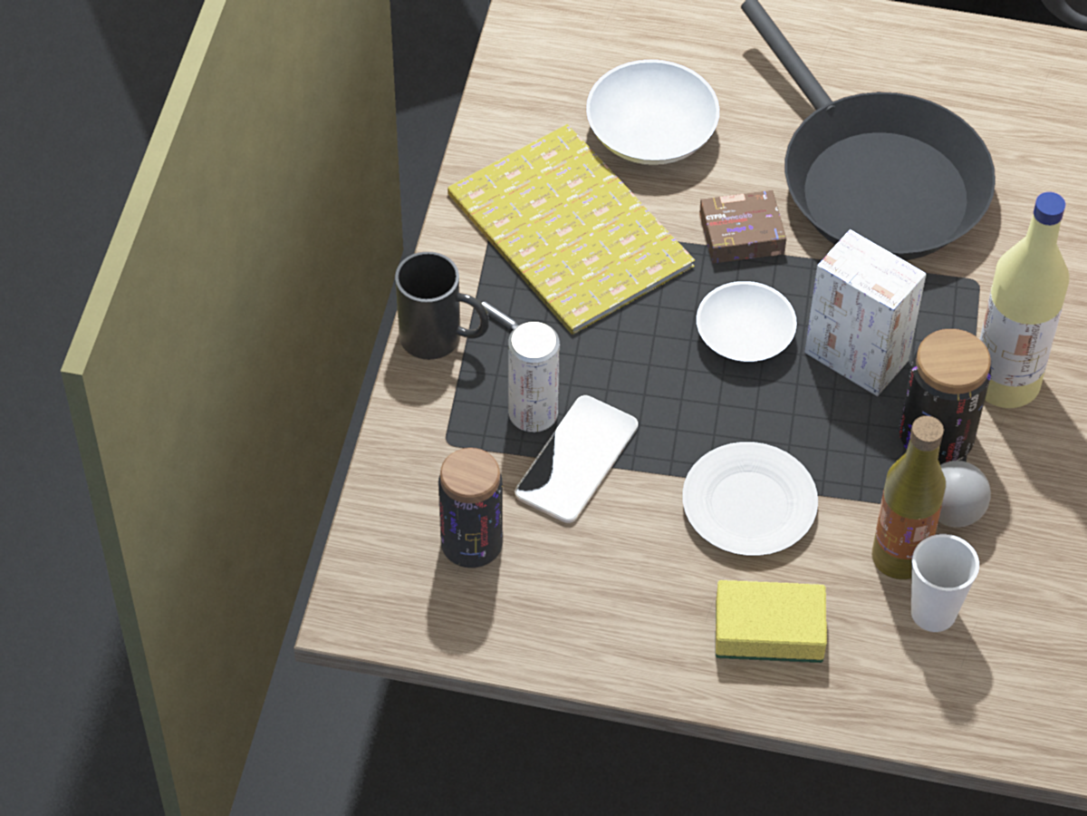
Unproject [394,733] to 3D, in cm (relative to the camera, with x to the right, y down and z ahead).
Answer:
(-19.0, 41.5, 342.9)

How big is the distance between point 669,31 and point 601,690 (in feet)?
2.986

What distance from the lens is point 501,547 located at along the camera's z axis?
9.160 ft

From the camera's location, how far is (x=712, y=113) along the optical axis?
311.1 cm

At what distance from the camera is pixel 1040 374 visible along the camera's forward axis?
288.2cm

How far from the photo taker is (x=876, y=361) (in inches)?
113.20

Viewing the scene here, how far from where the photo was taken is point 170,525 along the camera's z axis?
2.803 metres

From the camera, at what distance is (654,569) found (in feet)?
9.154

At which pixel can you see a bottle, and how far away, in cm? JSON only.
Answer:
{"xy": [910, 501], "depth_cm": 267.1}

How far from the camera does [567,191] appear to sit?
3.068 m

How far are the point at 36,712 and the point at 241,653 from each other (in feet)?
1.141

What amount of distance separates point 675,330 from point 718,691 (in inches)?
17.93

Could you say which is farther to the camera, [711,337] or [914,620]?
[711,337]

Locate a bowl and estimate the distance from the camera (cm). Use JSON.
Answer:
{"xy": [652, 111], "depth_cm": 315.1}

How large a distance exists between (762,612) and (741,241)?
0.488m

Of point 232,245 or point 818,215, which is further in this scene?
point 818,215

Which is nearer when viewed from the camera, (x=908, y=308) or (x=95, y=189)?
(x=908, y=308)

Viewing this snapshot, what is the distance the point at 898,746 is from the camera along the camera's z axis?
8.768 ft

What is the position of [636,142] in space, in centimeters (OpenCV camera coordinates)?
(10.8, -30.8, 312.3)
